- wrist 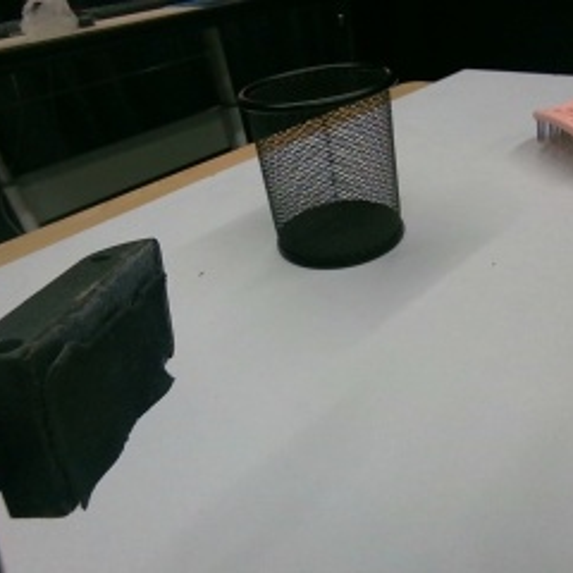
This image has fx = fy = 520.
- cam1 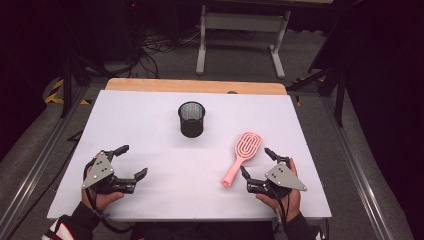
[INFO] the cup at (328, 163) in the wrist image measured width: 8 centimetres
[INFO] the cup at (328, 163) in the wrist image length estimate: 13 centimetres
